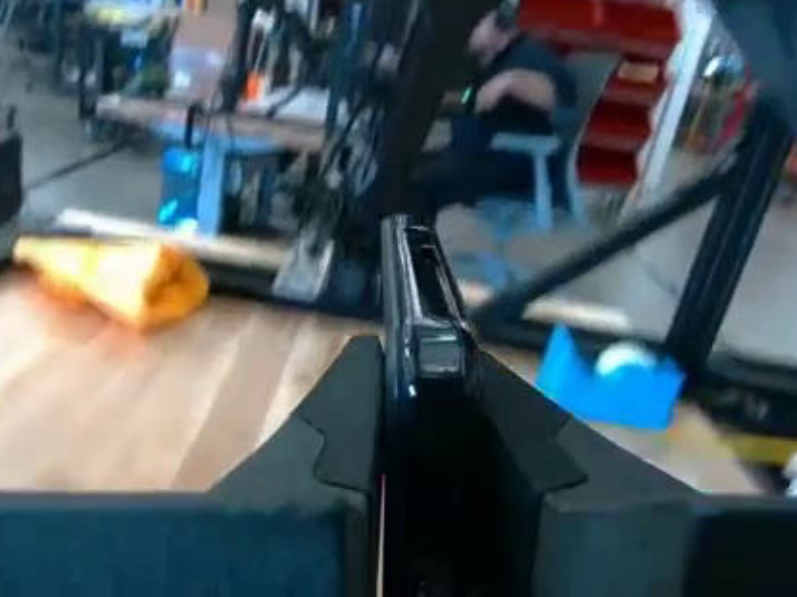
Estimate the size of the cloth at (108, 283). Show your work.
Actual span ≈ 16.6 cm
Edge pixels: (44, 281), (209, 287)
Span in the image = √((209 - 44)² + (287 - 281)²) = 165 px
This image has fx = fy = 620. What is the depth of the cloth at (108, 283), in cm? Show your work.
Depth = focal length · actual span / span in the image = 620 · 16.6 / 165 = 62.4 cm
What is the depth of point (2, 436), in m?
0.43
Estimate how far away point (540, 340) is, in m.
0.70
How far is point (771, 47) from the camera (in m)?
0.18
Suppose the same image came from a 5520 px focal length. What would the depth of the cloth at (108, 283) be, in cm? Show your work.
Depth = focal length · actual span / span in the image = 5520 · 16.6 / 165 = 555.3 cm
